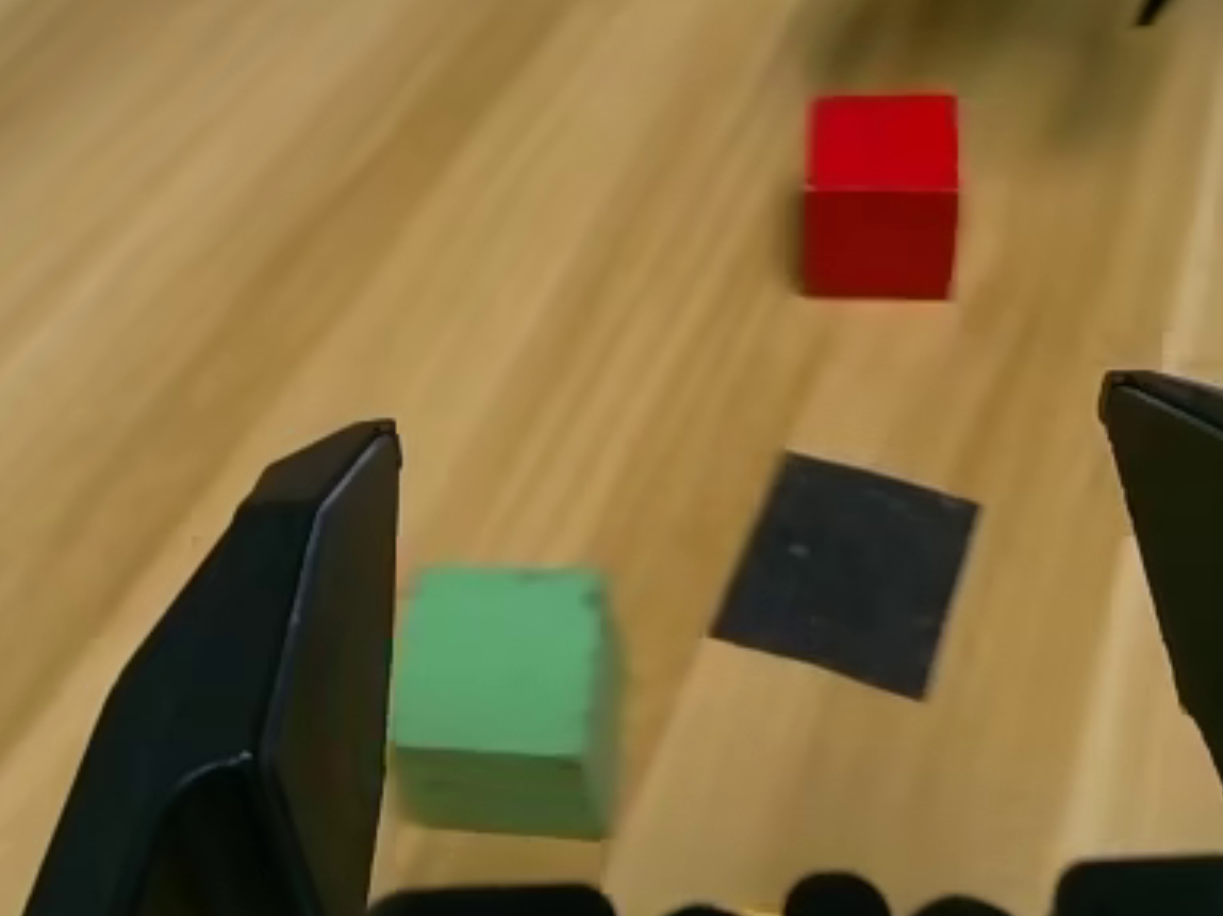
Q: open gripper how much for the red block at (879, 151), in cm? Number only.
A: 3.7
